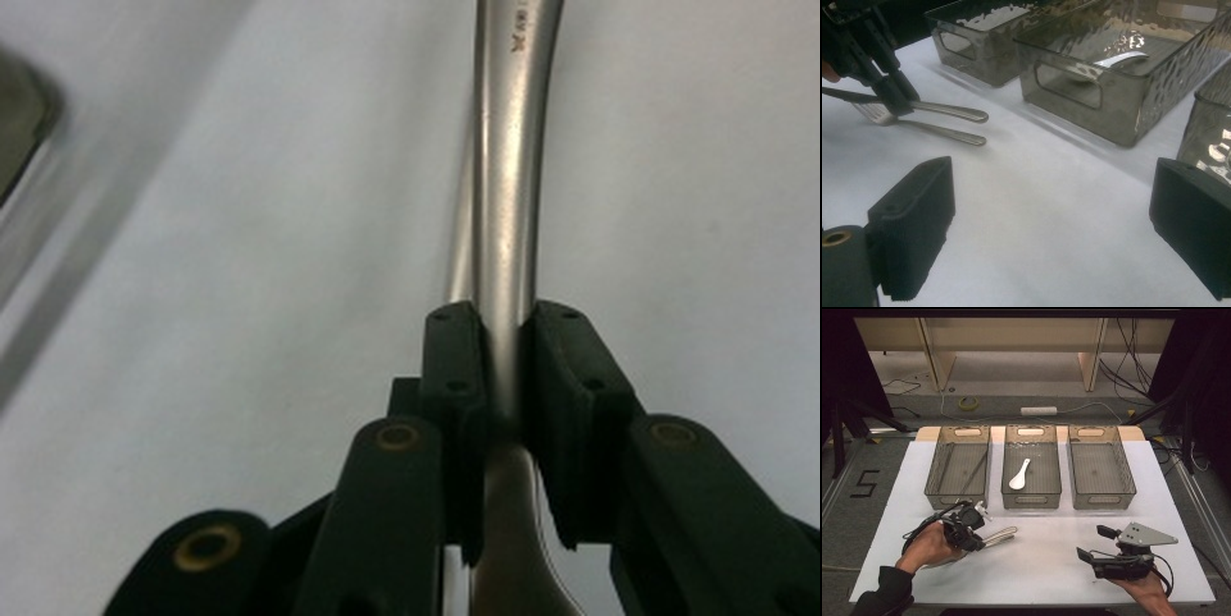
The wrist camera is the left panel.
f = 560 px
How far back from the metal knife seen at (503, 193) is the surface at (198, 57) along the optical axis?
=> 5.5 centimeters.
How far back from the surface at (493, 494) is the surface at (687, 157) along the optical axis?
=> 5.1 centimeters.
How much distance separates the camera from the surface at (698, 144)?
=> 13.7 centimeters.
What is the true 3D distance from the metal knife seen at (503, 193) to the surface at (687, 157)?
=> 7.9 centimeters.
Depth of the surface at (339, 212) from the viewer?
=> 14.1 centimeters.
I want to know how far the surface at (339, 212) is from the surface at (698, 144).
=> 9.3 centimeters.
